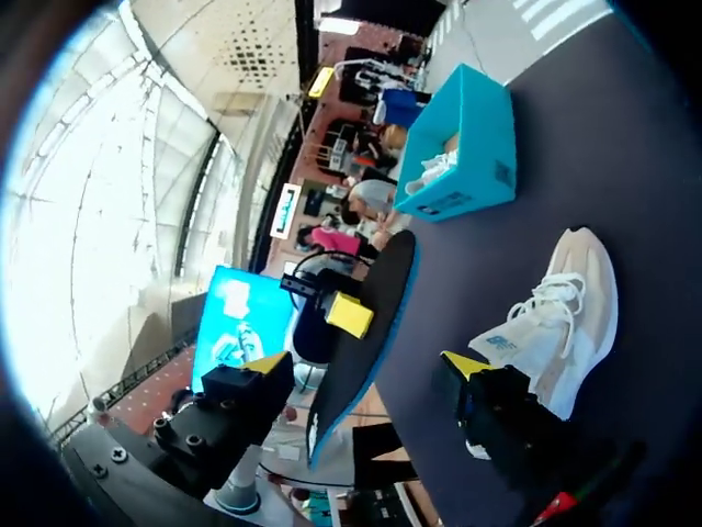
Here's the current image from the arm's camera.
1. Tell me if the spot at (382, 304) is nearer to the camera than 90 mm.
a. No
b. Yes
a
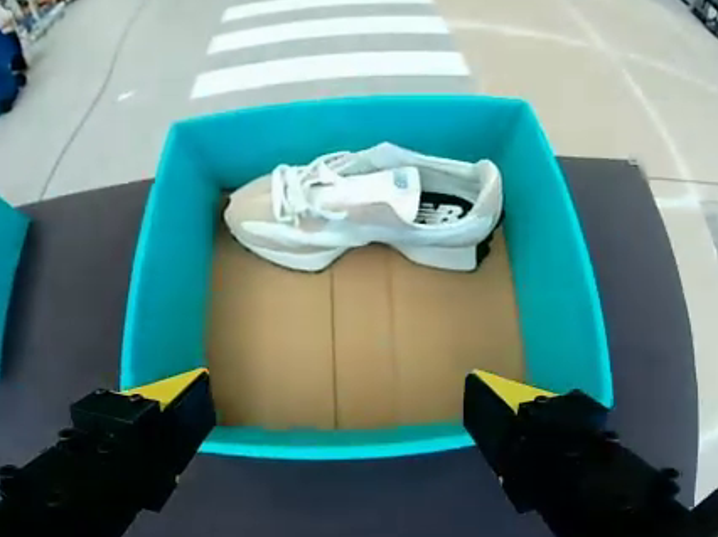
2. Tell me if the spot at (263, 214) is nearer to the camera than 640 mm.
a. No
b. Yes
b
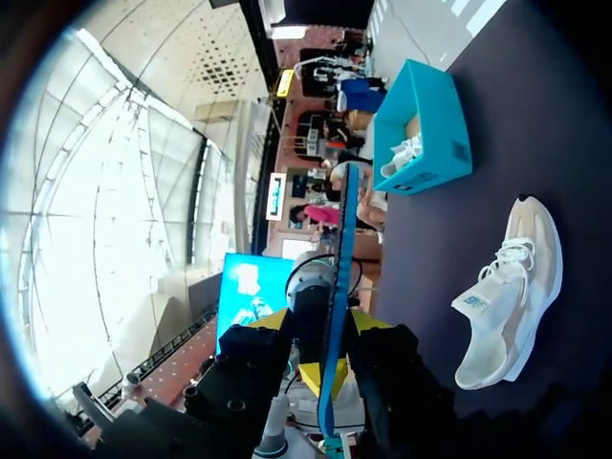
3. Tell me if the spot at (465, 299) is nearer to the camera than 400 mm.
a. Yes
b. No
a
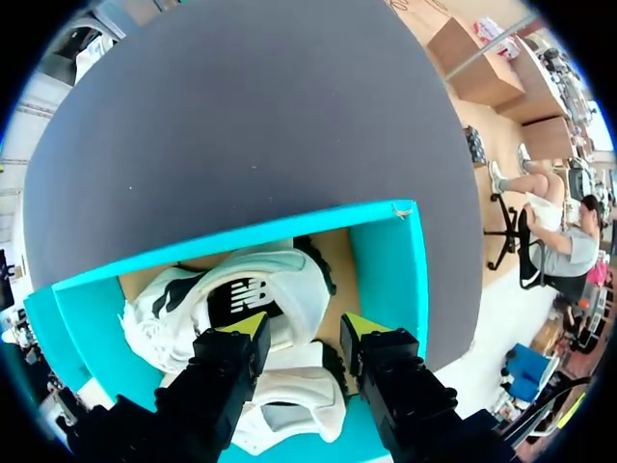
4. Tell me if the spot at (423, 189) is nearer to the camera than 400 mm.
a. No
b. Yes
b
